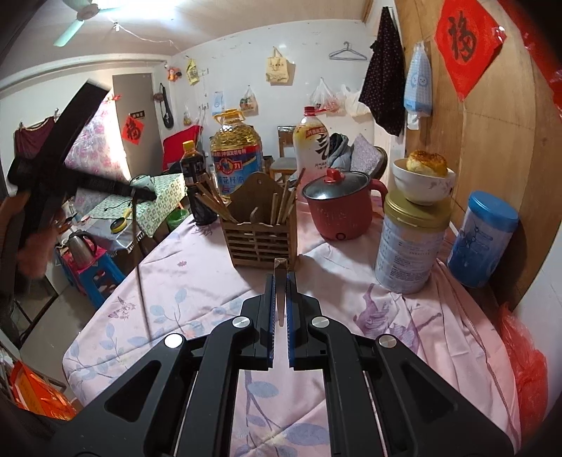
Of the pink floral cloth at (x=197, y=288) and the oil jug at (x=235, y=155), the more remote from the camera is the oil jug.
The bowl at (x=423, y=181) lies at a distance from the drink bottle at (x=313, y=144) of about 0.360 m.
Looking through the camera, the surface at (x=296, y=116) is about 2.363 m away.
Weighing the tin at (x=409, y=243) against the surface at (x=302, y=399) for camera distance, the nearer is the surface at (x=302, y=399).
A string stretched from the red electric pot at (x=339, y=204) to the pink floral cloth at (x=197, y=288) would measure 0.360 m.
